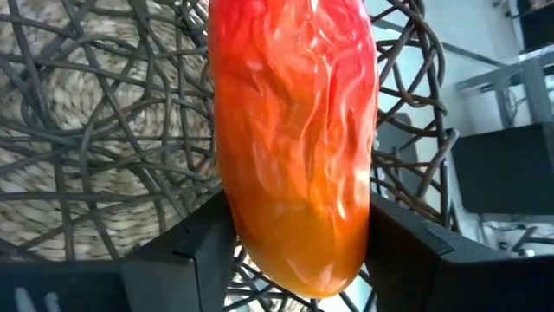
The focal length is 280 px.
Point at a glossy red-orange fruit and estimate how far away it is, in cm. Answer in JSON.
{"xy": [290, 139], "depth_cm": 7.2}
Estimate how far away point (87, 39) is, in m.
0.14
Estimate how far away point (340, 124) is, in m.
0.07
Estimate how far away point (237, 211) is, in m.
0.08
